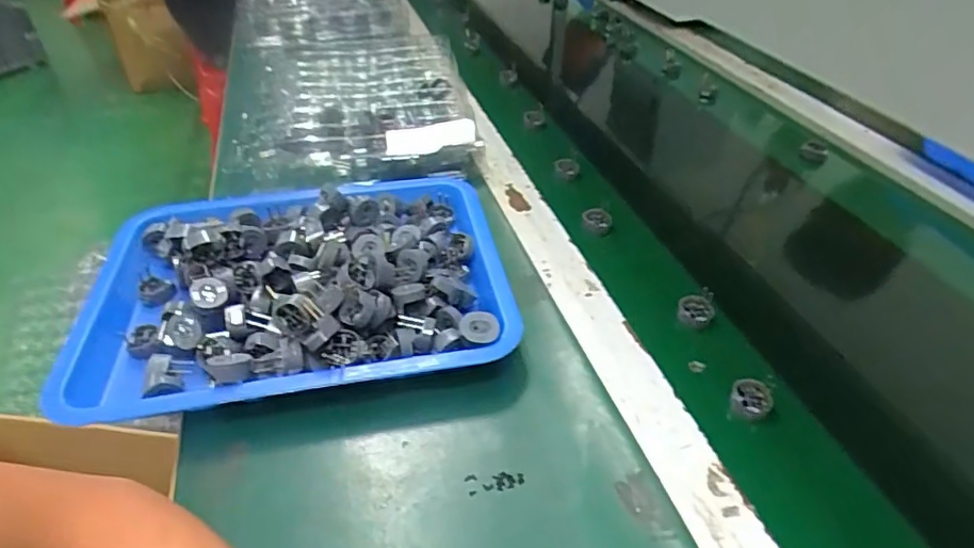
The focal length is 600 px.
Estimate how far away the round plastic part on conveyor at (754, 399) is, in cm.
43.3
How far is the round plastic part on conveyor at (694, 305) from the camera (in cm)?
50.2
